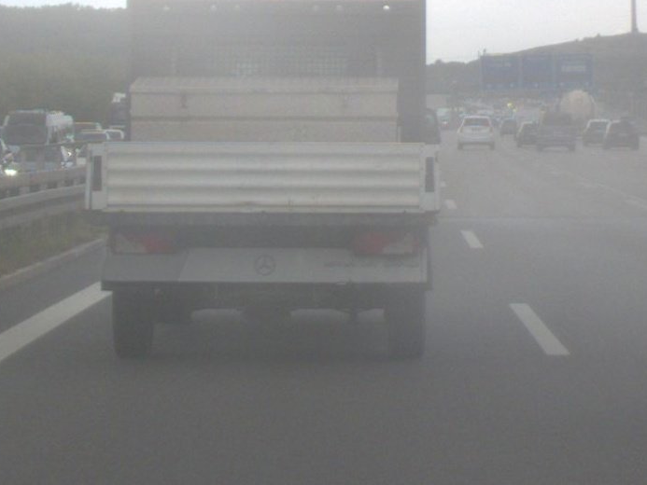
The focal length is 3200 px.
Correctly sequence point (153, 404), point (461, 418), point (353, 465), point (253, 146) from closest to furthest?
point (353, 465) < point (461, 418) < point (153, 404) < point (253, 146)

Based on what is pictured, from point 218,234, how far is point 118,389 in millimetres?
1044

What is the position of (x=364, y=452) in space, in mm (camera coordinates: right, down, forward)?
(186, 949, 14525)

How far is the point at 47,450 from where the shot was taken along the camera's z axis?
14.7 metres

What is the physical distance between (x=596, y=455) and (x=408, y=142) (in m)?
5.21

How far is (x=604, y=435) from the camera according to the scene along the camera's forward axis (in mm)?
15281

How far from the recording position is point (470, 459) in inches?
560

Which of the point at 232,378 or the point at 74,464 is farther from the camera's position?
the point at 232,378

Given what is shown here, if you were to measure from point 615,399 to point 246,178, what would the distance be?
7.64ft

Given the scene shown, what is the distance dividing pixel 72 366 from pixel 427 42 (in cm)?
301

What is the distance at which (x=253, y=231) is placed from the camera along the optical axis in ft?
57.0

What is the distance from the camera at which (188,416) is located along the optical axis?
1628cm

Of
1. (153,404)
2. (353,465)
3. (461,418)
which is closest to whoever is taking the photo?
(353,465)

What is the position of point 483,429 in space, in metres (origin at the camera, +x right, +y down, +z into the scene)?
(0.78, 0.91, 15.65)

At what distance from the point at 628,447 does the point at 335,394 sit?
130 inches

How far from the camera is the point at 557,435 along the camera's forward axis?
15303mm

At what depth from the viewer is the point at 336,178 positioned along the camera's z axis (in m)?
17.3

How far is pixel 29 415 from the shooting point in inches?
650

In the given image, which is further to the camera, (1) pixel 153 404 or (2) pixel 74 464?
(1) pixel 153 404

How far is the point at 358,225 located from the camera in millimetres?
17242

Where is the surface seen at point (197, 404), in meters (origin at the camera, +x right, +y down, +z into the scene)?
(-0.67, 0.86, 17.10)

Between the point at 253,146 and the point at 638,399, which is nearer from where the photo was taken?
the point at 638,399

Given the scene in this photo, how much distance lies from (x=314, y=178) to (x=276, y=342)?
1629 millimetres
